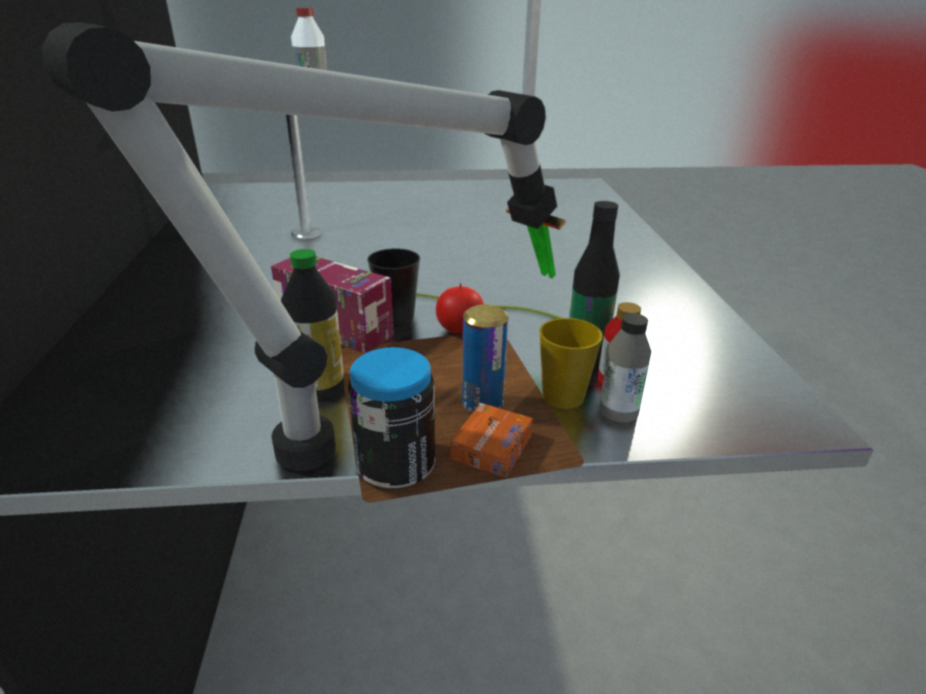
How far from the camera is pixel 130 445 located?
28.39 inches

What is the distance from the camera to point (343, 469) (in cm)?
69.0

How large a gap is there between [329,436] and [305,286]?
0.18 m

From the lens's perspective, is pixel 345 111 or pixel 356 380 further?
pixel 356 380

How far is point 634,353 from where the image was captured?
2.368 feet

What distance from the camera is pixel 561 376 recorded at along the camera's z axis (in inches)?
29.96

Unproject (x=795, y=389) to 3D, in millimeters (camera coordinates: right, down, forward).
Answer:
(449, 58, 836)

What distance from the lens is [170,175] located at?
475 millimetres

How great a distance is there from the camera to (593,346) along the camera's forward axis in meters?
0.74

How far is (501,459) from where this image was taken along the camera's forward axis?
2.199 ft

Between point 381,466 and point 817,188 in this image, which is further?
point 817,188

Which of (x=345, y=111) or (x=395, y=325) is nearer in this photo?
(x=345, y=111)

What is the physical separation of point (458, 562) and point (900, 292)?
9.600ft

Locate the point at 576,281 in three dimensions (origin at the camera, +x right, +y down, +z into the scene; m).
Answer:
(0.150, -0.087, 0.816)

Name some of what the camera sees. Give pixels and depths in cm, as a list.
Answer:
- can (484,356): 72.7 cm
- bottle (315,317): 74.2 cm

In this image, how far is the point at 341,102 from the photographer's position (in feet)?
1.78

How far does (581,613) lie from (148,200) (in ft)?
4.63

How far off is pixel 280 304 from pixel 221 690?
1224mm
